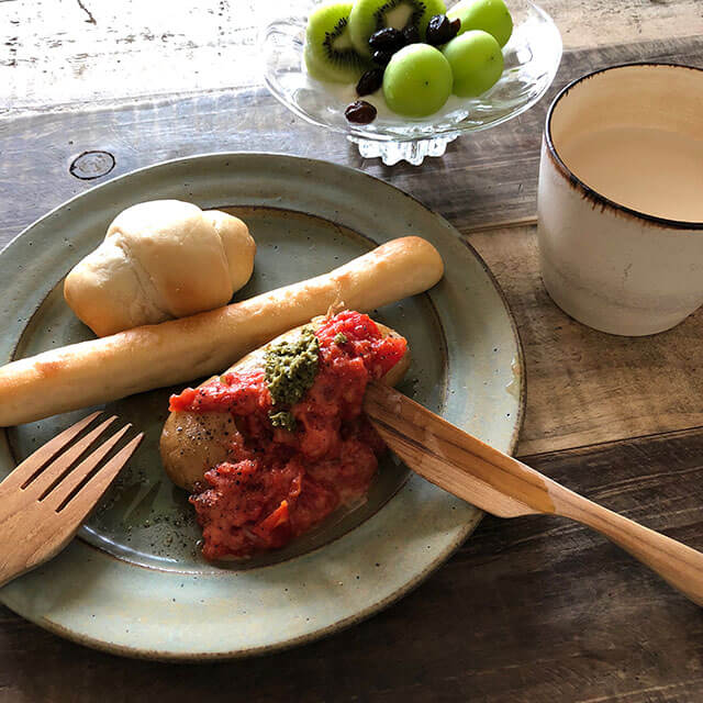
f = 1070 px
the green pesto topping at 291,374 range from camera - 42.2 centimetres
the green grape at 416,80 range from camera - 50.5 centimetres
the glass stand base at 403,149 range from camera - 56.7 centimetres
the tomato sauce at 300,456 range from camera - 43.0 centimetres
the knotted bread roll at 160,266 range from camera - 46.2 centimetres
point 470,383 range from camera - 45.3 centimetres
